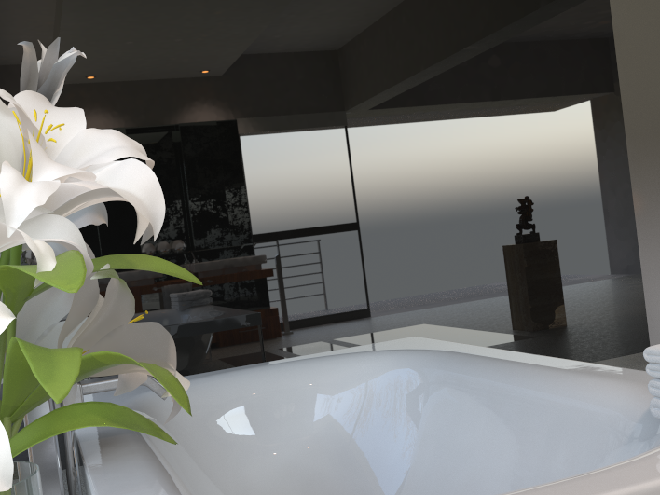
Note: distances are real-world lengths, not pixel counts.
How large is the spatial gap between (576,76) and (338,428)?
3037 mm

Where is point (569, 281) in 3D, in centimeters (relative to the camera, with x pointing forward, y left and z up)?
(488, -141, -20)

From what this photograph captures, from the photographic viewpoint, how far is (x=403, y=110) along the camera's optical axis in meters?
4.55

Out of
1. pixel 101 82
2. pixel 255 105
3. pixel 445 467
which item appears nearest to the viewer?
pixel 445 467

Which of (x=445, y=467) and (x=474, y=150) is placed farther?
(x=474, y=150)

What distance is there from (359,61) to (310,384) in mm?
2187

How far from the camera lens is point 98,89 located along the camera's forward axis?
13.1 feet

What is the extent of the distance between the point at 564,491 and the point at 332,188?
3.26m

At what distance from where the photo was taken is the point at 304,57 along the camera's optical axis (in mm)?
4369

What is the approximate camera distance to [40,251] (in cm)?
63

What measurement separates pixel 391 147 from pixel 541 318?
134cm

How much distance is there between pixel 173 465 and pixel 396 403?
0.78m

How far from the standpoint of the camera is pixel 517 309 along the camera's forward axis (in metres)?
4.76

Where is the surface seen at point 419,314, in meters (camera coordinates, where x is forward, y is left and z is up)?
(4.54, -0.49, -0.37)

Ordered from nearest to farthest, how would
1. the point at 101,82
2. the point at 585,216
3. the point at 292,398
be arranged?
the point at 292,398
the point at 101,82
the point at 585,216

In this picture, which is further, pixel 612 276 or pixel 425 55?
pixel 612 276

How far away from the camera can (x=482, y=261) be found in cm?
469

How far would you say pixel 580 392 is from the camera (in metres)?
2.00

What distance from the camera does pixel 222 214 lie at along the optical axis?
4191 millimetres

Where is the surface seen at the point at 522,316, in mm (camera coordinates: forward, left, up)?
(4767, -1109, -398)

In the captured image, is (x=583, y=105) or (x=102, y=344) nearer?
(x=102, y=344)

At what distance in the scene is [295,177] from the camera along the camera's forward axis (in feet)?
14.2

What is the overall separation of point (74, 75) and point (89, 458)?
2588 millimetres
